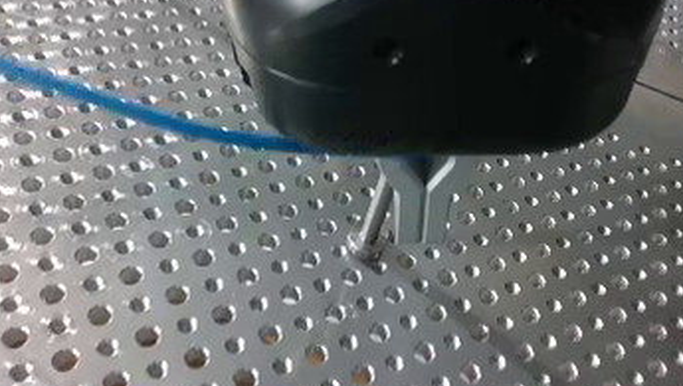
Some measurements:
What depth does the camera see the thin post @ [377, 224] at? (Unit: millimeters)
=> around 258 mm
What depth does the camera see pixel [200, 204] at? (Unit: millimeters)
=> around 270 mm
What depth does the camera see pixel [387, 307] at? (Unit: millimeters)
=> around 253 mm
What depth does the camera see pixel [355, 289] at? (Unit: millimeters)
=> around 256 mm
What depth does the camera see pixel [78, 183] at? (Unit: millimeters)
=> around 265 mm
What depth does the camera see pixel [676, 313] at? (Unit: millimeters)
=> around 280 mm
